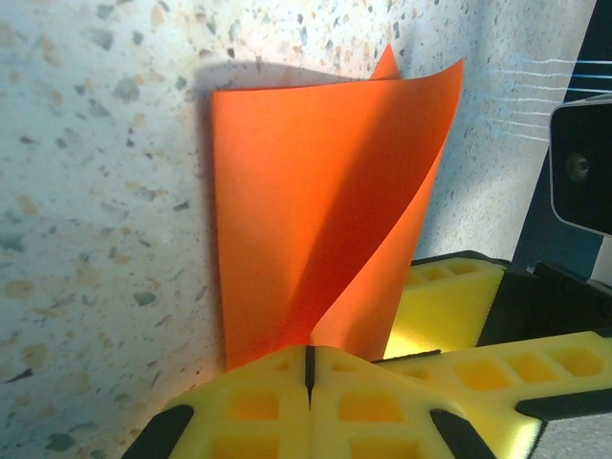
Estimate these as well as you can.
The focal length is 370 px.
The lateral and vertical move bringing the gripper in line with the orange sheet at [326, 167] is 0.1 in right and 1.7 in up.
